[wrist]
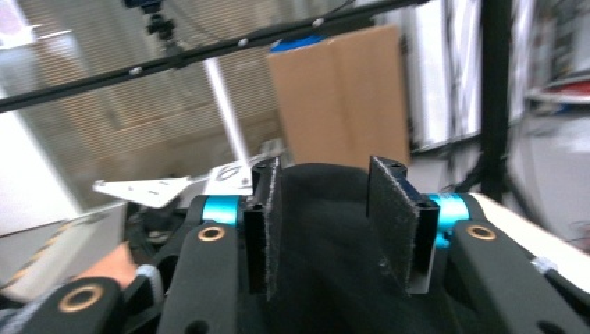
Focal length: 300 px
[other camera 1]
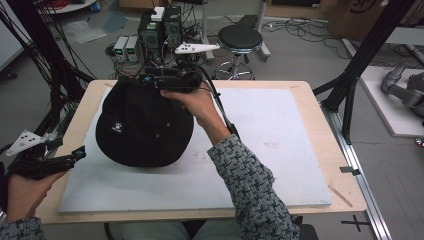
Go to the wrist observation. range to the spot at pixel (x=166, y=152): 9ft
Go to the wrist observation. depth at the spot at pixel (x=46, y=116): 8ft
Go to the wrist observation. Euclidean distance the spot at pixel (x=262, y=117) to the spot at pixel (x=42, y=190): 7ft
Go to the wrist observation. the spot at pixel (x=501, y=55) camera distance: 4ft
